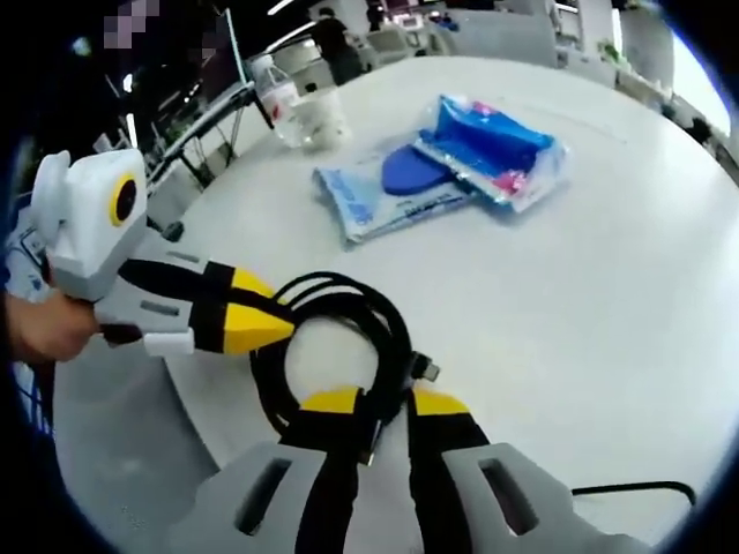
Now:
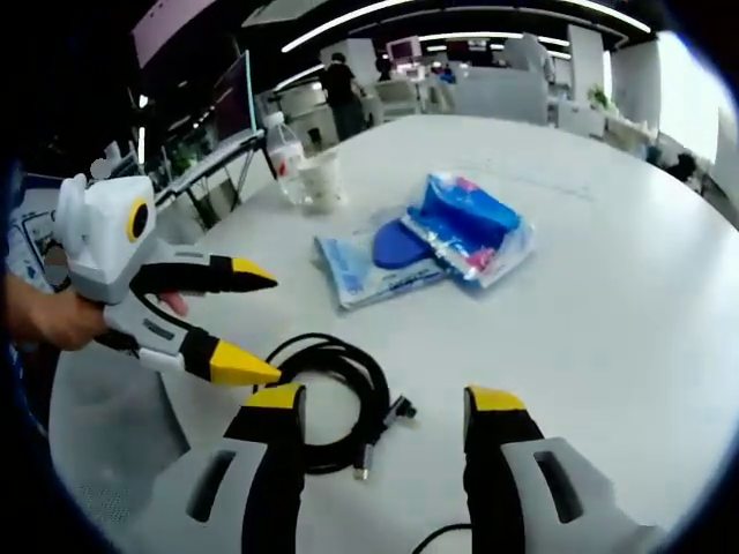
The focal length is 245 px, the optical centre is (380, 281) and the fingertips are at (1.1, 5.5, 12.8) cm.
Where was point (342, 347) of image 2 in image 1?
[353, 289]
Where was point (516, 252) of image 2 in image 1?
[550, 175]
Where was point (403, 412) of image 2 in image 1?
[420, 375]
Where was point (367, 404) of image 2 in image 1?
[386, 356]
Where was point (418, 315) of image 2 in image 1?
[439, 245]
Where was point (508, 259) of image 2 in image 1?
[542, 182]
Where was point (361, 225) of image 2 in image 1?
[367, 155]
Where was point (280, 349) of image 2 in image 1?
[281, 292]
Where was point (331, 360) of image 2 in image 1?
[341, 303]
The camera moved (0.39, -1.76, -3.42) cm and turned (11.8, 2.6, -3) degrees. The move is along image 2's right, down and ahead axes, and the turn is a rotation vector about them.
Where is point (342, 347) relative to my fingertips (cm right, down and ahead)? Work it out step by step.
In image 1: (353, 289)
Lens distortion: small
With the camera's turn undone = (353, 289) rotated by (-11.8, -2.6, 3) degrees = (339, 339)
Shift in y = 339 − 347 = -8 px, too small to triangulate
Depth by eye ≈ 19.3 cm
Right of the camera ≈ -3.1 cm
Down from the camera ≈ 5.4 cm
Offset = (right, down, depth) − fingertips = (-3.1, 5.4, 19.3) − (1.1, 5.5, 12.8) = (-4.2, -0.1, 6.5) cm
Would closing now pinch that exact spot? no
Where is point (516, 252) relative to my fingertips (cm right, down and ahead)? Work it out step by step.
In image 1: (550, 175)
Lens distortion: too large to triangulate
Depth by eye ≈ 19.5 cm
Right of the camera ≈ 12.3 cm
Down from the camera ≈ -2.7 cm
Offset = (right, down, depth) − fingertips = (12.3, -2.7, 19.5) − (1.1, 5.5, 12.8) = (11.2, -8.2, 6.7) cm
Would closing now pinch that exact spot? no
